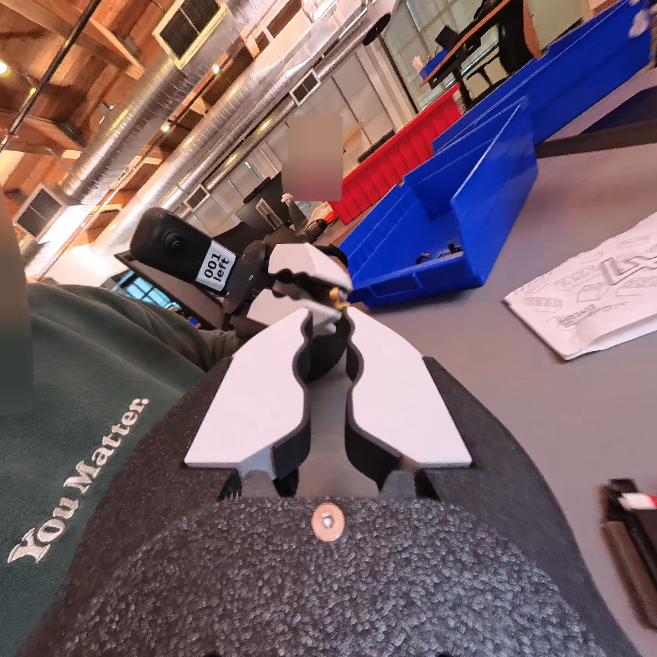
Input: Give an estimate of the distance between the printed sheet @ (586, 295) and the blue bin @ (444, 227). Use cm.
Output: 31.6
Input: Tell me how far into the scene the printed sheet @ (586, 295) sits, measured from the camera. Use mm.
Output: 205
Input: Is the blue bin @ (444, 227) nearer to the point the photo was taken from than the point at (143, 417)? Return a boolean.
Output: False
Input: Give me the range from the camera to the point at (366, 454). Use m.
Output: 0.071
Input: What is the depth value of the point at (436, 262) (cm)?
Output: 29.6
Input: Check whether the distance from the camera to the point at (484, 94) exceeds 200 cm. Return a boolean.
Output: True
